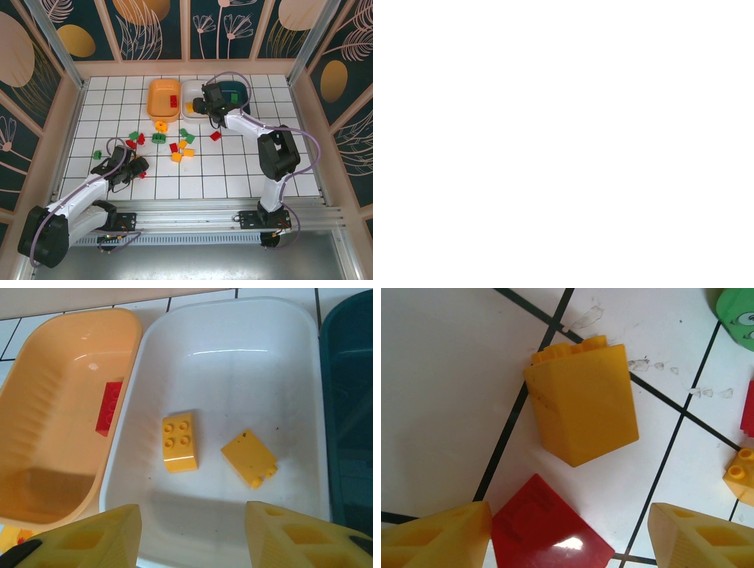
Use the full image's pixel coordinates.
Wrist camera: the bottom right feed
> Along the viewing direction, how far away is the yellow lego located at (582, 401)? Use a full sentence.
Seen from the camera, the yellow lego located at (582, 401) lies at a depth of 8.1 centimeters.
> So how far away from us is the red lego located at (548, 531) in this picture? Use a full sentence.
The range from the camera to the red lego located at (548, 531) is 9.3 centimeters.
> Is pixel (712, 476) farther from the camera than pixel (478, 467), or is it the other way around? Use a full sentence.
Of the two, pixel (712, 476) and pixel (478, 467), the farther is pixel (712, 476).
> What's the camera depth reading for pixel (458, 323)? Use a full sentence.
Relative to the camera, pixel (458, 323) sits at a depth of 8.8 centimeters.
